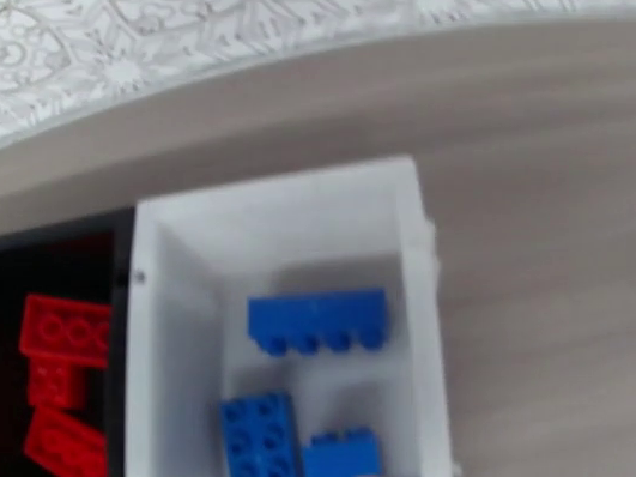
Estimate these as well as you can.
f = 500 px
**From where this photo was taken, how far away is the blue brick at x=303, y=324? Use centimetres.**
It's roughly 22.2 cm from the lens.

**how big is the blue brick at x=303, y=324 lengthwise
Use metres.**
Roughly 0.063 m at its longest.

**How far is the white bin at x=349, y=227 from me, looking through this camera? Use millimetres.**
224 mm from the camera.

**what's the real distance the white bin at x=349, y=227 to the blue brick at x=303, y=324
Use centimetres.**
About 4.8 cm apart.

